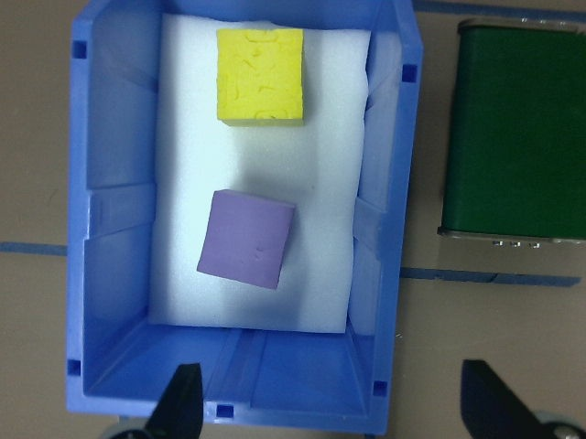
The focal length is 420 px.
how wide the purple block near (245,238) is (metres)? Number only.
0.055
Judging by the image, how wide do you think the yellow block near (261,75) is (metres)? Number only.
0.058
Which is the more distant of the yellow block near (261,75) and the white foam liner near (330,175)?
white foam liner
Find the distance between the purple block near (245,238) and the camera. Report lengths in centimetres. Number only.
29.8
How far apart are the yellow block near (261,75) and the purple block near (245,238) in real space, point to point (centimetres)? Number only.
11.2
